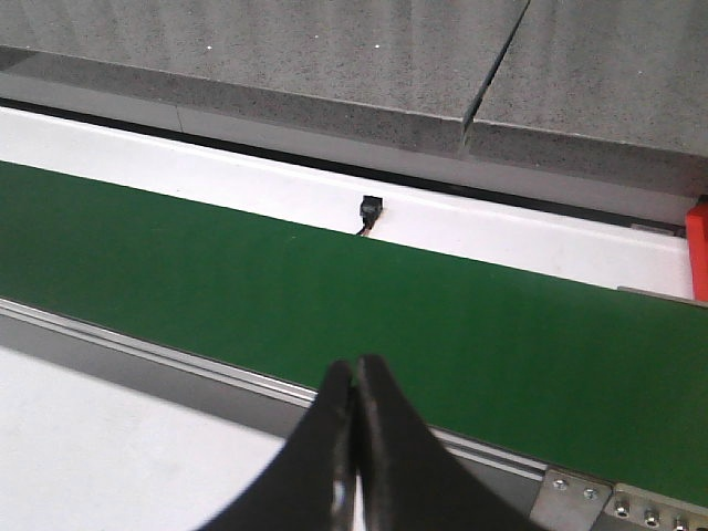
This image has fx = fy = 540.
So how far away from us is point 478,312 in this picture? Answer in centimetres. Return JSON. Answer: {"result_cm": 37.9}
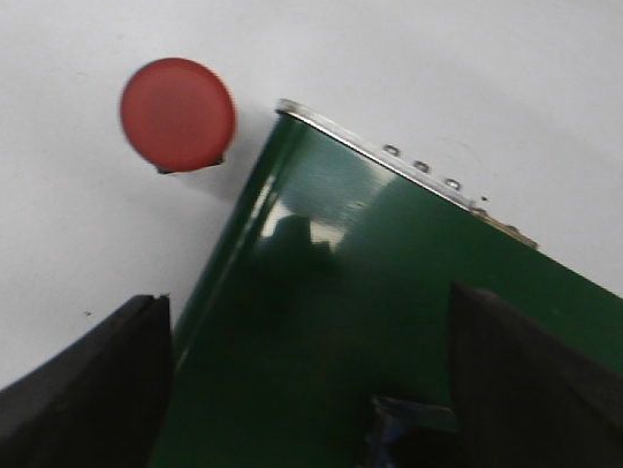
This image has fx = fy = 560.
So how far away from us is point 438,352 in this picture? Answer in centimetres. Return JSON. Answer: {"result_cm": 22.2}
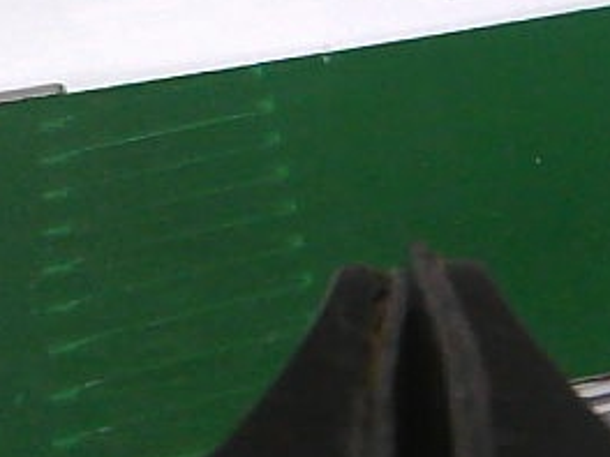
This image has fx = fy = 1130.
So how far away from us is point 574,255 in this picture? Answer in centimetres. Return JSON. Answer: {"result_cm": 36.0}
